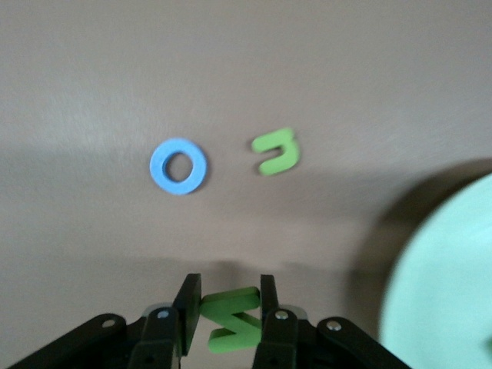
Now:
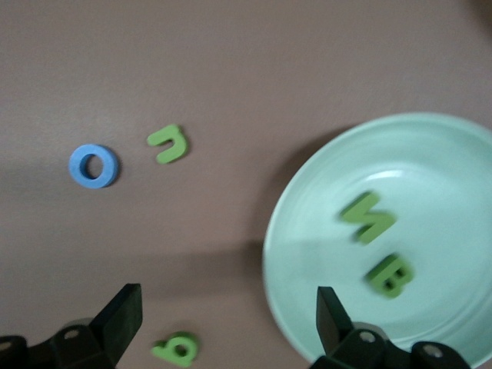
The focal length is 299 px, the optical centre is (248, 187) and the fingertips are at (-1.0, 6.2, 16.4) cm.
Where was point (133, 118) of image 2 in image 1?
[236, 116]
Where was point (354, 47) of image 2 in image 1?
out of view
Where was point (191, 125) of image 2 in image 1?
[306, 133]
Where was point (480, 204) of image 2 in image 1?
out of view
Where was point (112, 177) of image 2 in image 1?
[201, 184]
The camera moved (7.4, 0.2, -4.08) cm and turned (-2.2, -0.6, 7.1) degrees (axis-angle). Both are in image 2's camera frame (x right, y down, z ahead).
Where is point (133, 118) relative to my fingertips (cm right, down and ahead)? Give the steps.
Match in image 1: (236, 116)
Lens distortion: small
Without the rotation = (236, 116) rotated by (2.2, 0.6, -7.1) degrees = (230, 106)
Disparity in x = 230 - 133 = 97 px
Pixels from centre = 230 - 248 = -18 px
Depth = (focal length · move right - pixels from centre · move ahead) / disparity = (299 · 7.4 - (-18) · (-4.08)) / 97 = (2212.6 - 73.44) / 97 = 2139.16 / 97 = 22.1 cm
Right of the camera = (x - centre x) · depth / focal length = (133 - 248) · 22.1 / 299 = -8.5 cm
Down from the camera = (y - centre y) · depth / focal length = (118 - 187) · 22.1 / 299 = -5.1 cm
From the fingertips = (right, down, depth) - fingertips = (-8.5, -5.1, 22.1) - (-1.0, 6.2, 16.4) = (-7.5, -11.3, 5.7) cm
If I closed now, would that point be between the fingertips? no
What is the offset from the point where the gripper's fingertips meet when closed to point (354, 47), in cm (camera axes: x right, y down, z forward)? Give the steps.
Match in image 1: out of view, so can't triangulate
Estimated depth ≈ 21.3 cm
Right of the camera ≈ 7.7 cm
Down from the camera ≈ -10.1 cm
From the fingertips = (right, down, depth) - fingertips = (7.7, -10.1, 21.3) - (-1.0, 6.2, 16.4) = (8.7, -16.3, 4.9) cm
If I closed now, would that point be between the fingertips? no
